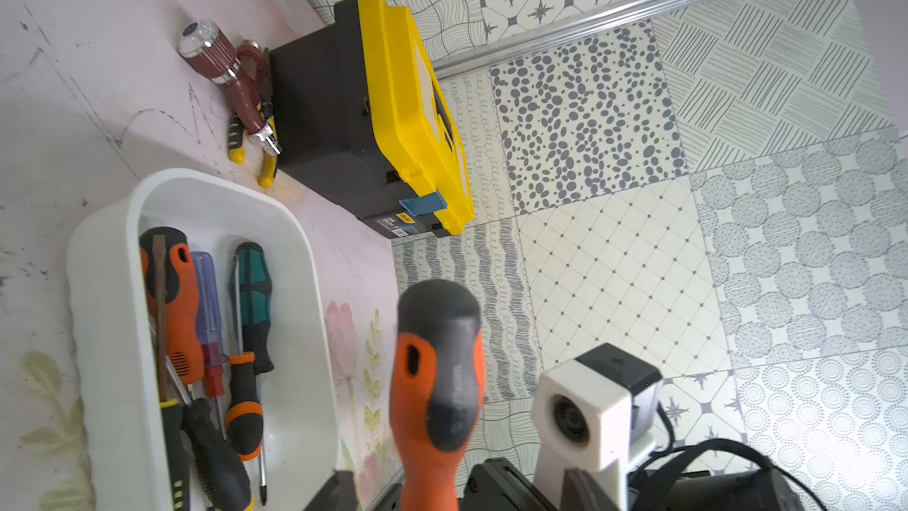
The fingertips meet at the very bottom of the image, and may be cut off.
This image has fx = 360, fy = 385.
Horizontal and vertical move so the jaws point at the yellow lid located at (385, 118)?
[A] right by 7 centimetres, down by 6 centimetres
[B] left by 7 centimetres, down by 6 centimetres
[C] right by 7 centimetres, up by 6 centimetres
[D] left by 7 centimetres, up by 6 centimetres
[D] left by 7 centimetres, up by 6 centimetres
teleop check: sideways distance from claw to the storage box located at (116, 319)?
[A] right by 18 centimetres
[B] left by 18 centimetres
[B] left by 18 centimetres
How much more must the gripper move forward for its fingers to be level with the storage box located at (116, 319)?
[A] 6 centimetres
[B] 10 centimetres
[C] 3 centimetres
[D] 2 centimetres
[B] 10 centimetres
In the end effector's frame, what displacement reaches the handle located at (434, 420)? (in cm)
left by 1 centimetre, up by 2 centimetres, forward by 0 centimetres
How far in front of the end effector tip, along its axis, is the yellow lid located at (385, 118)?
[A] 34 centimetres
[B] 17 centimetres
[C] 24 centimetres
[A] 34 centimetres
